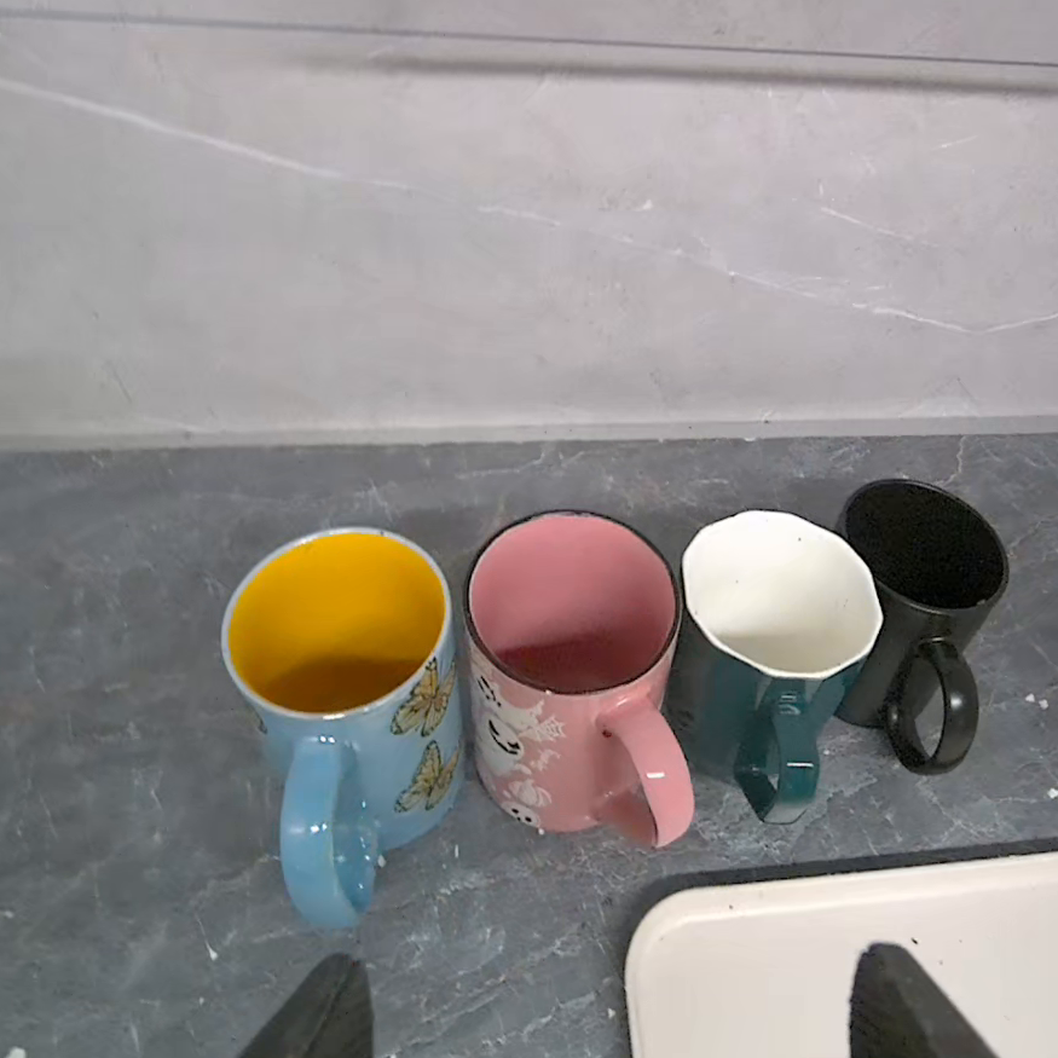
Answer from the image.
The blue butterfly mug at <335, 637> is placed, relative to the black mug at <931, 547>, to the left in this shot.
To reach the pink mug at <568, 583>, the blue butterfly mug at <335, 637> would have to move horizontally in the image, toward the right.
